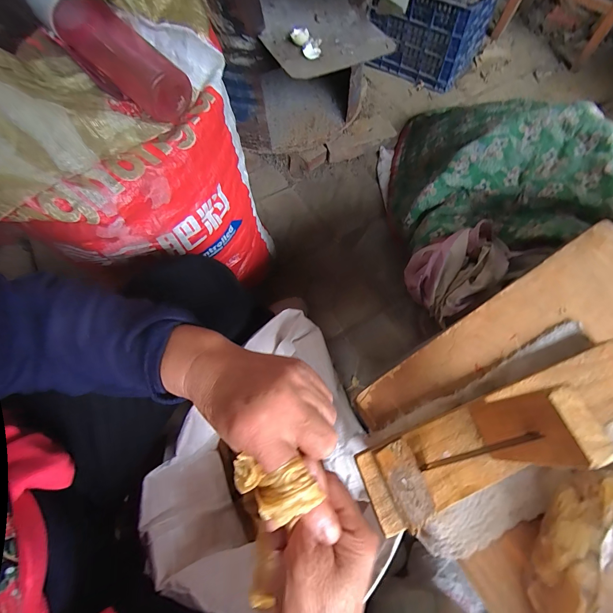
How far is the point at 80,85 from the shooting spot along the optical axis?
40.5 cm

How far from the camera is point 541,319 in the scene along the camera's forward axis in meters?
0.32

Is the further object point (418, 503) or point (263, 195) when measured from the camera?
point (263, 195)

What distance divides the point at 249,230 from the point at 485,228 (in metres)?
0.56

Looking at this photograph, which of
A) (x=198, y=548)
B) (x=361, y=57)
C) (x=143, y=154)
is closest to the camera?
(x=143, y=154)

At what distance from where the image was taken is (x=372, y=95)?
1119 mm

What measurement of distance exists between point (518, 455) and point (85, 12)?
669 millimetres

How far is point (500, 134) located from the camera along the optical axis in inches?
28.75

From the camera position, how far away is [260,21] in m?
0.59

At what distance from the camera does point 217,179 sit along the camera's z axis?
0.47 m

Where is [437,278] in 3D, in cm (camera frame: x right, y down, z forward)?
(32.3, -7.3, 74.1)

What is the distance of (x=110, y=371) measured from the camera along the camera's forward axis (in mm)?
279

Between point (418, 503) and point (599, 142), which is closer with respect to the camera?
point (418, 503)

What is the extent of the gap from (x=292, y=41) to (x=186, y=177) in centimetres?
47.2

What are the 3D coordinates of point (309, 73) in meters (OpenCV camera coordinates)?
(0.007, -0.483, 0.612)

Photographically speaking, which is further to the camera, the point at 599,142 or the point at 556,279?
the point at 599,142

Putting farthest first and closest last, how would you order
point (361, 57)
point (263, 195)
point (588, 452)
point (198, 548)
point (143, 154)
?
1. point (263, 195)
2. point (361, 57)
3. point (198, 548)
4. point (143, 154)
5. point (588, 452)

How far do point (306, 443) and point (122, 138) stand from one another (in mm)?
406

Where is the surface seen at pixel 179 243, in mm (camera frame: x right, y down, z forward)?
(-188, -96, 471)

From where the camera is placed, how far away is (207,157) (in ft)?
1.41

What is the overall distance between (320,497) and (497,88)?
4.991 ft

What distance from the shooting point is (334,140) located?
97.2cm

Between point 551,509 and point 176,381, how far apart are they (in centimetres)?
30.7
